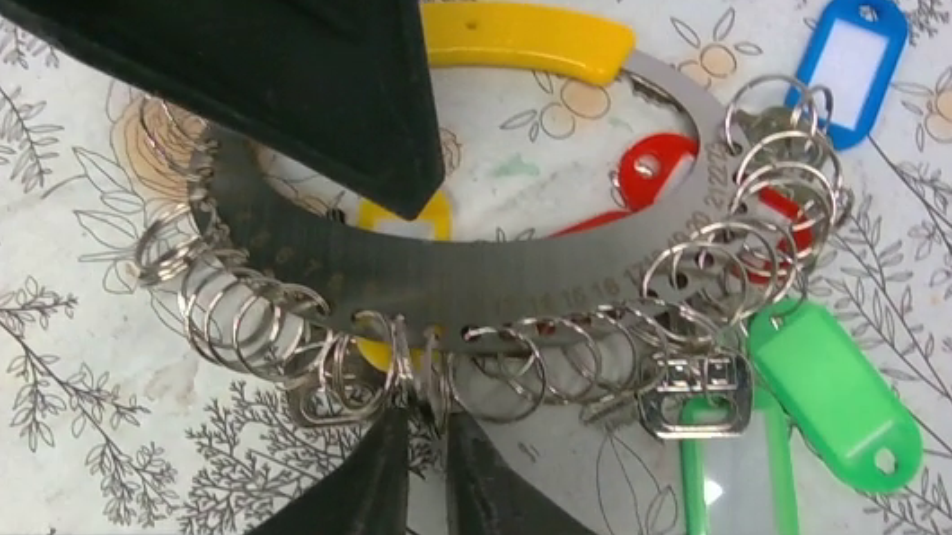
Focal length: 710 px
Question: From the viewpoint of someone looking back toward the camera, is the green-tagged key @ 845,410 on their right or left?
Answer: Left.

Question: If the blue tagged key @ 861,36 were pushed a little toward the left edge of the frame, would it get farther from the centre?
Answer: No.

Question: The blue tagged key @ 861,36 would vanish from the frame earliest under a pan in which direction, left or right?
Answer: Left.

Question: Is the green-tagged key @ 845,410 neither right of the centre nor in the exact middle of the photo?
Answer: No.

